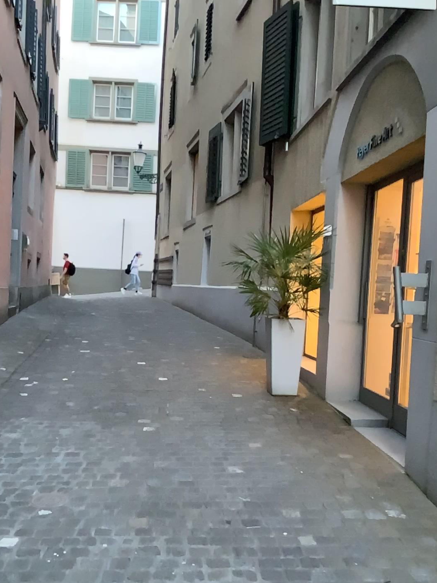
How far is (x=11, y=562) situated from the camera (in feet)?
8.64

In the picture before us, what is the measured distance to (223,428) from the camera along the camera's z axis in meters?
4.72

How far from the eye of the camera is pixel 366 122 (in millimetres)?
5001

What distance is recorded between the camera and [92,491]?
3438 millimetres

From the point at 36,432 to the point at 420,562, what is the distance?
2.63 m

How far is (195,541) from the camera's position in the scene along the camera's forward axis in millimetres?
2935

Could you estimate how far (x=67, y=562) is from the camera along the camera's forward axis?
267 centimetres

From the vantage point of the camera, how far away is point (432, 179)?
382cm

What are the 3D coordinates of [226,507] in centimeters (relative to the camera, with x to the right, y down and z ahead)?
(4, 109, 333)

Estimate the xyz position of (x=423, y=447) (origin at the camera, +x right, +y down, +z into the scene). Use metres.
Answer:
(1.15, 0.88, 3.75)

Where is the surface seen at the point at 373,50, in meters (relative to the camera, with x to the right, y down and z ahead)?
(1.08, -1.67, 4.71)

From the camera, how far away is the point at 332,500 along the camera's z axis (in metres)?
3.48

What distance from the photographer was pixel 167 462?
12.9 feet

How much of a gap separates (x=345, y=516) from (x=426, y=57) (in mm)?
2809
